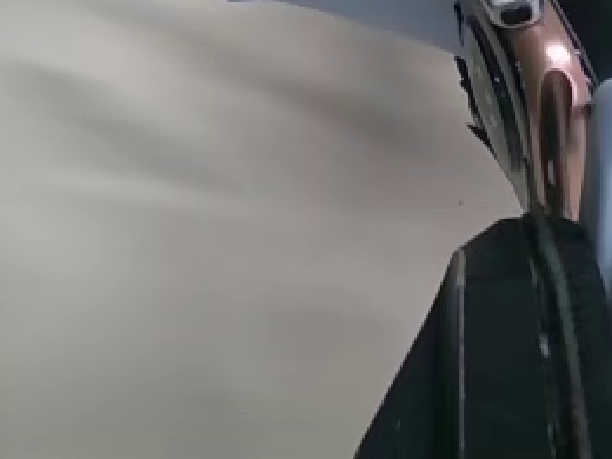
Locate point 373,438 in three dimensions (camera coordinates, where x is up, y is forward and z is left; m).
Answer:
(-0.015, 0.070, -0.005)

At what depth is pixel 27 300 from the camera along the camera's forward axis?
0.583 feet

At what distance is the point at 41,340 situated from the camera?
0.575 feet

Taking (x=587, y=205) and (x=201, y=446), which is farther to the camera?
(x=201, y=446)

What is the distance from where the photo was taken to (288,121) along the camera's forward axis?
0.708 feet

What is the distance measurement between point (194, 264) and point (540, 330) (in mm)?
128

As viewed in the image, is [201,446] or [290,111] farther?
[290,111]

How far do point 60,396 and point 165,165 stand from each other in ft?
0.169

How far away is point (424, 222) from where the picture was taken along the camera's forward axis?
0.216 meters

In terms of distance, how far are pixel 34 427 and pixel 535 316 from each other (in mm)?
118

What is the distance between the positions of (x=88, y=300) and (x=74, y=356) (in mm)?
11

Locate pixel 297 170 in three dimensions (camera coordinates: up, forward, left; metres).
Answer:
(0.013, 0.210, 0.002)

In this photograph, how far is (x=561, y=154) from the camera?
0.090 m

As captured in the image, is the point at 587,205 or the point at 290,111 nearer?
the point at 587,205

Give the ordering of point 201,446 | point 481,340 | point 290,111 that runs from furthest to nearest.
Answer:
point 290,111
point 201,446
point 481,340

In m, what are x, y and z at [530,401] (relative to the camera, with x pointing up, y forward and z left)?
(-0.012, 0.064, -0.016)

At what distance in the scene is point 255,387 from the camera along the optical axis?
184mm

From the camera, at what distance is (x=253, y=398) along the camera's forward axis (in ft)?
0.599

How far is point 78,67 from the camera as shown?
20.4cm

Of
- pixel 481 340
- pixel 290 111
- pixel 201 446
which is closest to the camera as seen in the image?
pixel 481 340

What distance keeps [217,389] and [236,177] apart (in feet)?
0.153

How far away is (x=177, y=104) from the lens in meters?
0.208

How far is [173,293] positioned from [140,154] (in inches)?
1.22
